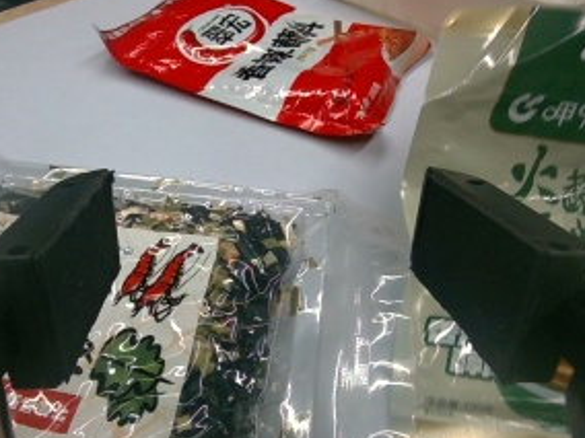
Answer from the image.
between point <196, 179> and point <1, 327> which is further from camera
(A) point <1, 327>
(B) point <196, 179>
B
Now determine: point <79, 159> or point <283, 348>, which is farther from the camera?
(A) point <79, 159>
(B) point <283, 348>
A
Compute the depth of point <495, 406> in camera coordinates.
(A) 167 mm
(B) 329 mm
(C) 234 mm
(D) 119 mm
A
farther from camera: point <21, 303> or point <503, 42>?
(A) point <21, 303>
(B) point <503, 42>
B
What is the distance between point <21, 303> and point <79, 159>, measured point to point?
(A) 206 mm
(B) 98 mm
A
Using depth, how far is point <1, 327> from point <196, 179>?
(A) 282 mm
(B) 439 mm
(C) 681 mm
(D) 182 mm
D
